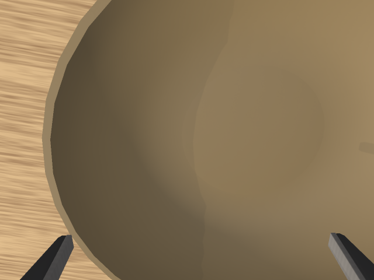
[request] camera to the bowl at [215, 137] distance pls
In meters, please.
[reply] 0.158 m
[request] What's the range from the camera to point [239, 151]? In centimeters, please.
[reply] 16.1 cm
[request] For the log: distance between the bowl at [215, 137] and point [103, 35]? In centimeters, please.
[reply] 7.3 cm
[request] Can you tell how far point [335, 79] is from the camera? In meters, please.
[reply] 0.145 m
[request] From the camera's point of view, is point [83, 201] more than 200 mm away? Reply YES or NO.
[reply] NO
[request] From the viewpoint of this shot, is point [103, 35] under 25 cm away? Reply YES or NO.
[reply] YES
